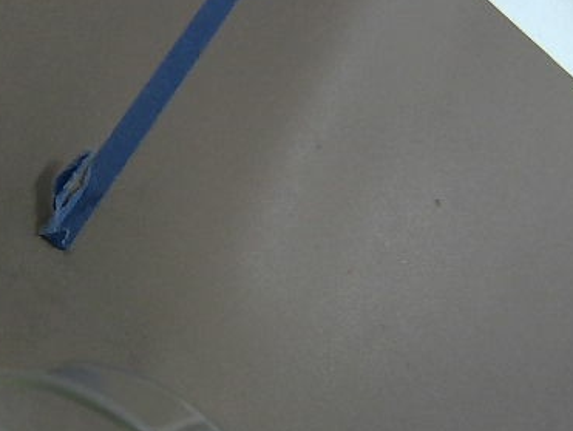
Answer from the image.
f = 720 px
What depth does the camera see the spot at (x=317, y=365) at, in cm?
The depth is 25.8cm.
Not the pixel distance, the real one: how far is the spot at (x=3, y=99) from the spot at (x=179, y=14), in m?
roughly 0.076m
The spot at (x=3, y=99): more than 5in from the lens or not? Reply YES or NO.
YES
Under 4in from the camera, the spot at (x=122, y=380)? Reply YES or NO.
NO
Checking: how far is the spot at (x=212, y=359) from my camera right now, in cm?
Looks like 23.9cm.
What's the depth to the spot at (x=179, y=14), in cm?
Around 26.9cm.
